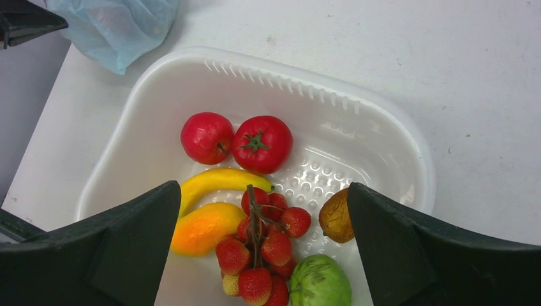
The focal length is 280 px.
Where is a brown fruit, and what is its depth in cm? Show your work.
Location: (335, 215)
Opposite edges: (332, 196), (339, 243)
Size in the image = sqrt((339 - 332)^2 + (243 - 196)^2) = 48 px
Actual size: about 5.6 cm
Depth = focal length * actual size / size in the image = 280 * 5.6 / 48 = 32.7 cm
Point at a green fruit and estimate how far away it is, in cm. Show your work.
Location: (319, 280)
Opposite edges: (289, 280), (348, 280)
Size in the image = 348 - 289 = 59 px
Actual size: about 6.6 cm
Depth = focal length * actual size / size in the image = 280 * 6.6 / 59 = 31.3 cm
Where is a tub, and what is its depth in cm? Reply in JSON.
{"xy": [383, 127], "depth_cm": 25.4}
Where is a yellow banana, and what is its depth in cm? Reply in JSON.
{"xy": [220, 182], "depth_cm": 39.9}
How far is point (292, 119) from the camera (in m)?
0.353
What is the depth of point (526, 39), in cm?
35.5
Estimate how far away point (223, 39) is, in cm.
50.0
